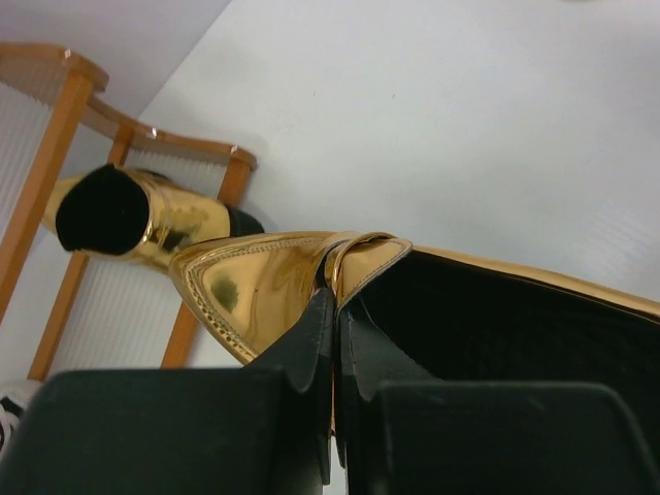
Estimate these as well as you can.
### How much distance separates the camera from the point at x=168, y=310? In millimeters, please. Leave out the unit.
398

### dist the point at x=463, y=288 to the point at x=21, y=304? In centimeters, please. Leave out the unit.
55.0

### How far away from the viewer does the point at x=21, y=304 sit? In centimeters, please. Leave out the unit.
49.1

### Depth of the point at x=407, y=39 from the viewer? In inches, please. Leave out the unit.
14.2

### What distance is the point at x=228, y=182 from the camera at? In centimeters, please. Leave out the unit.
37.4

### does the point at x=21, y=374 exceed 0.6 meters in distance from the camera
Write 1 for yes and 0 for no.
0

